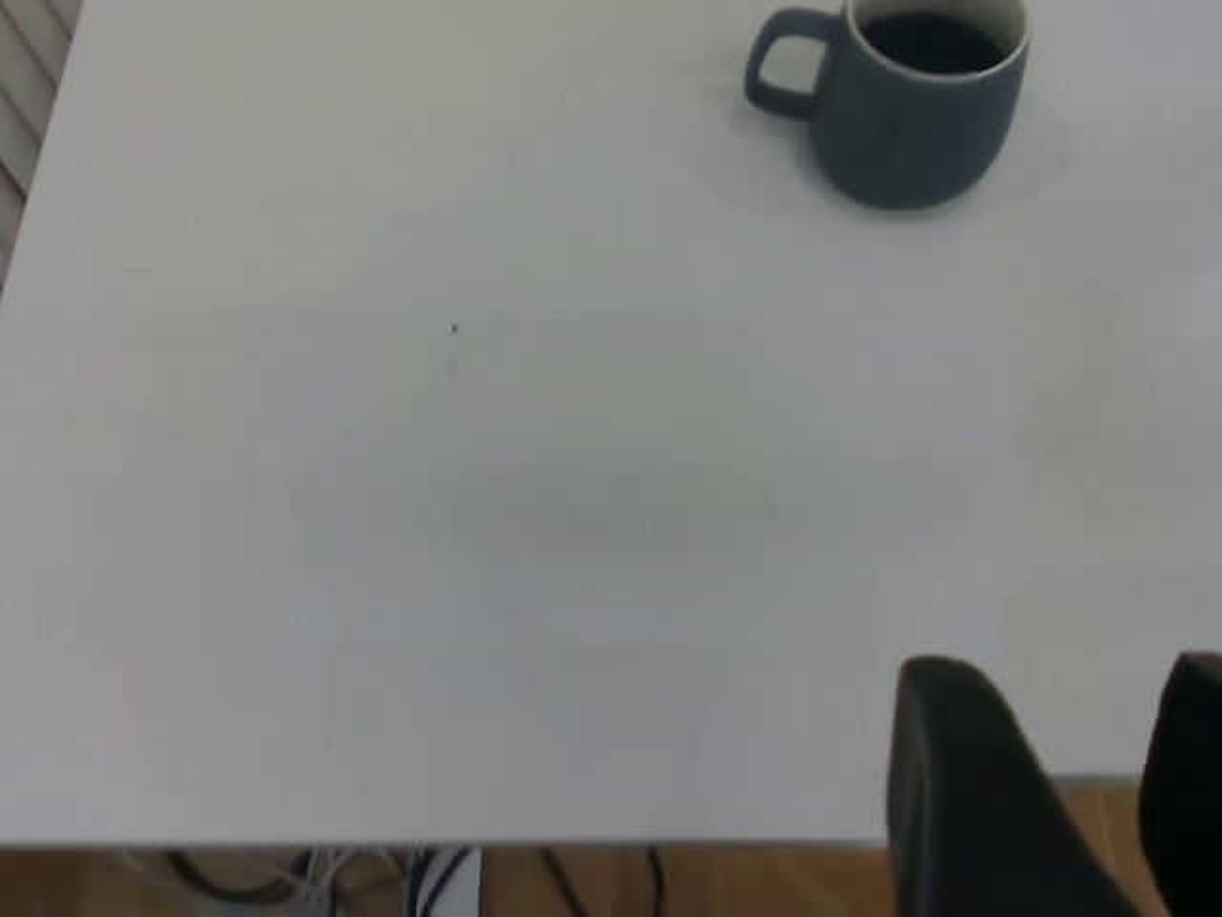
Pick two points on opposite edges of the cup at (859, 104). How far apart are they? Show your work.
Actual span ≈ 13.1 cm
Endpoints: (753, 104), (1014, 104)
Span in pixels = 1014 − 753 = 261 px
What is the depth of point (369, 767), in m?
0.47
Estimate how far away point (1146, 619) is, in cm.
48.8
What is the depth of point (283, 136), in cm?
60.9
